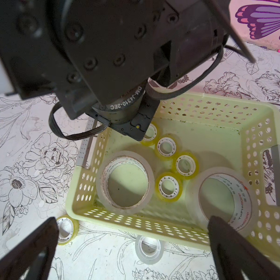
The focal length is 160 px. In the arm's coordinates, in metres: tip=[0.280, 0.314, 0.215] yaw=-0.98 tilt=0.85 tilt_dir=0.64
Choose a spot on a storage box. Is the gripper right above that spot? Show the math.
Storage box: pixel (265, 116)
Spot straight below the gripper: (140, 213)
Offset right in the picture: about 0.212 m
Offset up in the picture: about 0.143 m
Picture right, in the arm's axes = (cos(yaw), sin(yaw)) = (cos(-0.98), sin(-0.98)) = (0.557, -0.830)
Picture up, in the arm's axes = (-sin(yaw), cos(yaw)) = (0.830, 0.557)
Move = offset right * picture right + offset up * picture up = 0.212 * (0.557, -0.830) + 0.143 * (0.830, 0.557) = (0.237, -0.096) m
Goal = tip + move = (0.280, 0.314) + (0.237, -0.096) = (0.517, 0.218) m
Length of the move = sqrt(0.237^2 + (-0.096)^2) = 0.256 m
Lined up (within 0.02 m)? 0.256 >= 0.02, so no
